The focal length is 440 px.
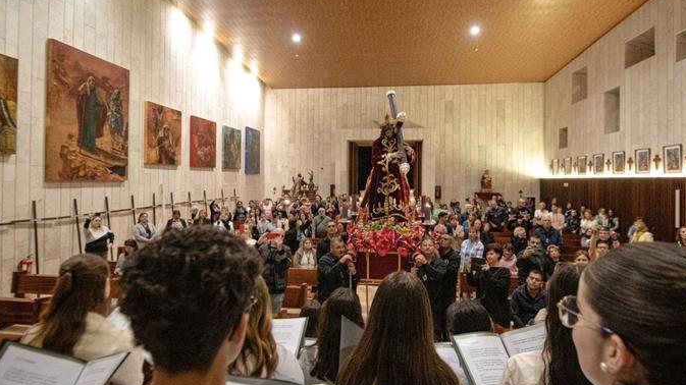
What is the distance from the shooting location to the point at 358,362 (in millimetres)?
2029

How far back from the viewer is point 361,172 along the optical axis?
23.3m

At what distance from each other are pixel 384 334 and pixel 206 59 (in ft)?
48.3

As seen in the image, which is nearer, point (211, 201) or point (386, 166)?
point (386, 166)

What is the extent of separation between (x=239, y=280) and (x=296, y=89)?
73.7ft

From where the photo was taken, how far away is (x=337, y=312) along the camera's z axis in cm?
275

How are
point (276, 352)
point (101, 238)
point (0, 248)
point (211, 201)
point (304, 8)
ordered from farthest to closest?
1. point (211, 201)
2. point (304, 8)
3. point (101, 238)
4. point (0, 248)
5. point (276, 352)

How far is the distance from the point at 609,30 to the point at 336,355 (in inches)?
627

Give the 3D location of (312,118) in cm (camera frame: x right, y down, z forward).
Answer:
(-158, -385, 2250)

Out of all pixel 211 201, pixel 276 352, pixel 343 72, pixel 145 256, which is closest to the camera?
pixel 145 256

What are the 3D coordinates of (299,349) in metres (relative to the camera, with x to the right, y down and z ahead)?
(-0.25, 0.89, 2.51)

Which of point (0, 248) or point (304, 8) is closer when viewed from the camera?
point (0, 248)

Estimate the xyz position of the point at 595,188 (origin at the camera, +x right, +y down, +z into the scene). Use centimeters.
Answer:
(877, -14, 1505)

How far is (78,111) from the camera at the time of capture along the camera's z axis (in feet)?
28.8

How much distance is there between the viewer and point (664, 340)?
2.91ft

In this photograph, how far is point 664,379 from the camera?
90 centimetres

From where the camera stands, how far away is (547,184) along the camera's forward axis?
788 inches

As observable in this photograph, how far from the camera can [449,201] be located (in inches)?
862

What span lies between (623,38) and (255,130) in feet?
48.0

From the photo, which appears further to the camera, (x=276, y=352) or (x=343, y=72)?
(x=343, y=72)

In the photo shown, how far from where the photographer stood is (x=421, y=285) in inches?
85.9

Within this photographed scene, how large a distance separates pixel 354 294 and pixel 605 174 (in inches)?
580

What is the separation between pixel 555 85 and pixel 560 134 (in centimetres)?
234
